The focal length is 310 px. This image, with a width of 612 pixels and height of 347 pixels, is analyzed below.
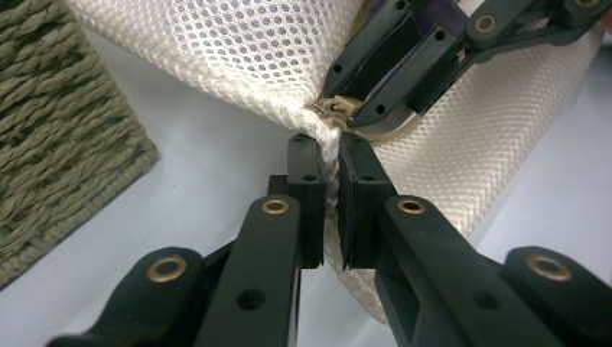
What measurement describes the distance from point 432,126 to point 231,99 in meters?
0.105

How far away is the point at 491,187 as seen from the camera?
0.420ft

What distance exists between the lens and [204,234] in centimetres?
13.8

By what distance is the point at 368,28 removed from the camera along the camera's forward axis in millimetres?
98

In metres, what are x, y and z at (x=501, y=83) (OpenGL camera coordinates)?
(0.098, 0.046, -0.156)

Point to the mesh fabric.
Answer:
[238, 49]

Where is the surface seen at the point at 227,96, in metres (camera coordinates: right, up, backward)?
(-0.025, 0.024, -0.098)

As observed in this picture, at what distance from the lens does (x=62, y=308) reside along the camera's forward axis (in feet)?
0.390

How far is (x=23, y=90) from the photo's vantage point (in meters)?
0.093

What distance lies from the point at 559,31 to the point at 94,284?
0.182 meters

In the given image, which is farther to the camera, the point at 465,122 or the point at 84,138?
the point at 465,122

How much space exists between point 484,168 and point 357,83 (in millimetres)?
72

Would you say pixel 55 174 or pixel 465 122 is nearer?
pixel 55 174

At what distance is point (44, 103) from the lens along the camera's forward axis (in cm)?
10.0

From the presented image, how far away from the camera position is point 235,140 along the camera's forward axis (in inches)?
6.55

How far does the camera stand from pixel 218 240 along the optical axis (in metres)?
0.137

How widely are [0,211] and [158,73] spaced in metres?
0.110
